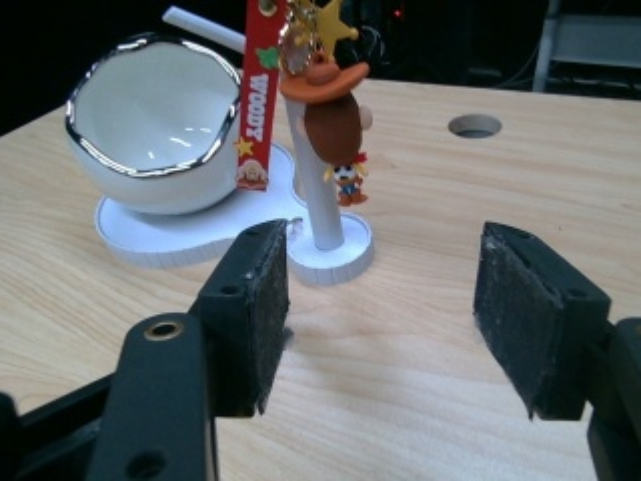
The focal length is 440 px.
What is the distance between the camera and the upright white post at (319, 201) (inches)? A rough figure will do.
10 inches
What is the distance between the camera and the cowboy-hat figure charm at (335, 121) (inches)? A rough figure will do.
8 inches
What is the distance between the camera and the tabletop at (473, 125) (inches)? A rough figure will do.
16 inches
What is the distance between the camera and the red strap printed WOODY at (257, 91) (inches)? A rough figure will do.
8 inches
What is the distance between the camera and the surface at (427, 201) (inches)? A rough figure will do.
13 inches
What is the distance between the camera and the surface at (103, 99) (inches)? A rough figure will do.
13 inches
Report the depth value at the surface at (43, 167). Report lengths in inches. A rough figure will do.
19 inches
